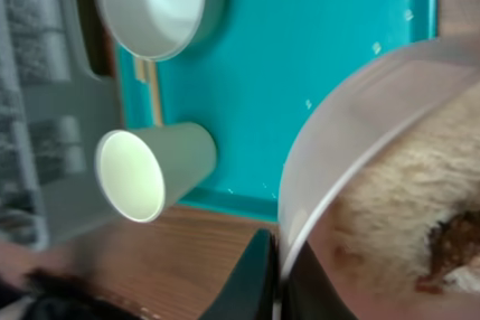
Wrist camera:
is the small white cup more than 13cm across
no
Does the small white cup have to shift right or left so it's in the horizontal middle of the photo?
right
